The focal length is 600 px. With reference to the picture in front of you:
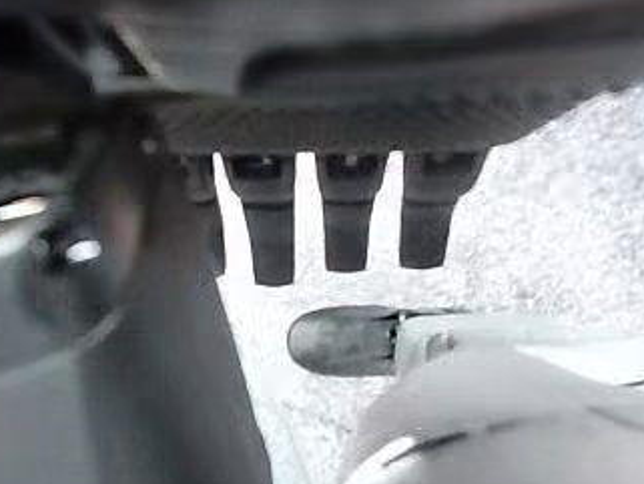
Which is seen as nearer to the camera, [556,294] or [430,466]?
[430,466]

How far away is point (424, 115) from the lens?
72 millimetres

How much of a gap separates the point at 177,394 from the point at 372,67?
0.126 feet

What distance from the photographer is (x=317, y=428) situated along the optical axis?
0.537 metres

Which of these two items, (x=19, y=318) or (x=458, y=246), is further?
(x=458, y=246)

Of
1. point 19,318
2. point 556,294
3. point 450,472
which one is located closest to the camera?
point 19,318

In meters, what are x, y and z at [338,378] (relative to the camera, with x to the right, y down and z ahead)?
(0.013, 0.125, 0.546)

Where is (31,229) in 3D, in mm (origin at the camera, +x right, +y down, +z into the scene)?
(-25, -1, 51)

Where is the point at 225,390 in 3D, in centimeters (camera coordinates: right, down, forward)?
(-1.2, 1.8, 7.1)

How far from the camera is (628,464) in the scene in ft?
0.338

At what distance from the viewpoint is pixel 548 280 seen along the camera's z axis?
531mm

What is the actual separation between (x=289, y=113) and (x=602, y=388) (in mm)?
98

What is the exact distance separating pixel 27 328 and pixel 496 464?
0.079 m

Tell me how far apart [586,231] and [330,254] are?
0.427 metres

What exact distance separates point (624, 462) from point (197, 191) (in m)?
0.091

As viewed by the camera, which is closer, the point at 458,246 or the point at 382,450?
the point at 382,450

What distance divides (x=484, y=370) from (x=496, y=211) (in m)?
0.424

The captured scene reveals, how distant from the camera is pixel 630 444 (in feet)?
0.356

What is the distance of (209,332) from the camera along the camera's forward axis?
69 millimetres

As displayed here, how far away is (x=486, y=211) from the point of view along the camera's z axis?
1.799 ft

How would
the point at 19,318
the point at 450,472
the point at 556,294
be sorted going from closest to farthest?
the point at 19,318, the point at 450,472, the point at 556,294

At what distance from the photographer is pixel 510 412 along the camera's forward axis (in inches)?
4.38

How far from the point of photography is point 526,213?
1.782 feet
